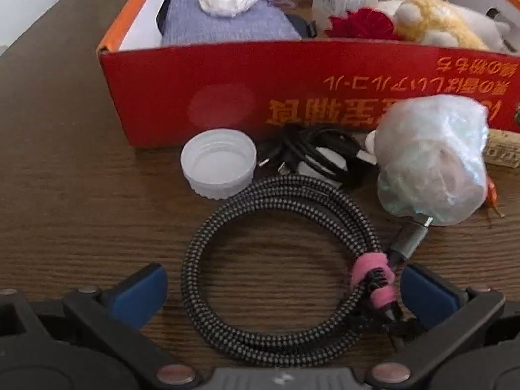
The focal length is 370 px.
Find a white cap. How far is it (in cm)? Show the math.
Position in the image: (218, 161)
Opposite edges: (187, 179), (254, 145)
Size in pixels = √((254 - 187)² + (179 - 145)²) = 75 px
Physical size ≈ 4.1 cm
Depth = focal length × physical size / size in pixels = 370 × 4.1 / 75 = 20.2 cm
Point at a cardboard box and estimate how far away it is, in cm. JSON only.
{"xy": [169, 94], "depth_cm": 18.8}
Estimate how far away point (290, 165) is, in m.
0.20
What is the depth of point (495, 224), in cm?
18.7
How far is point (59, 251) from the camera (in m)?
0.17
